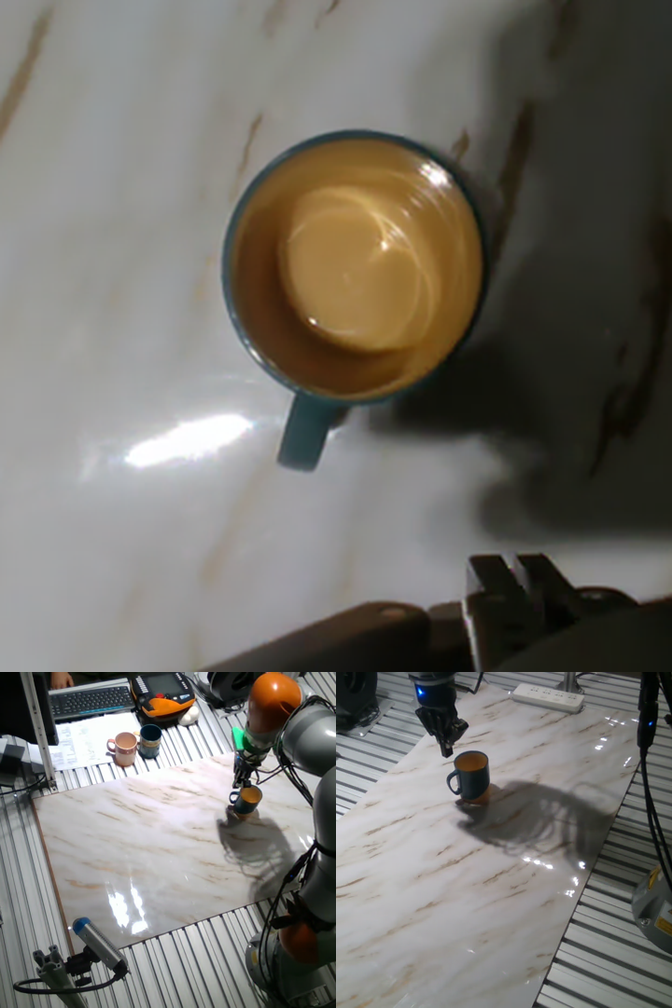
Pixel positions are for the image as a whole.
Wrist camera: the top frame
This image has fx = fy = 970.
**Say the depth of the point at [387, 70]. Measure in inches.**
about 15.7 in

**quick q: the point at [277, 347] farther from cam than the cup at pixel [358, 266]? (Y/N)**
N

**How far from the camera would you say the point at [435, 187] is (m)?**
about 0.317 m

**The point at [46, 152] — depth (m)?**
about 0.395 m

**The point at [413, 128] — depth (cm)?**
about 39.8 cm

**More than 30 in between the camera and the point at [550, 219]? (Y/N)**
N

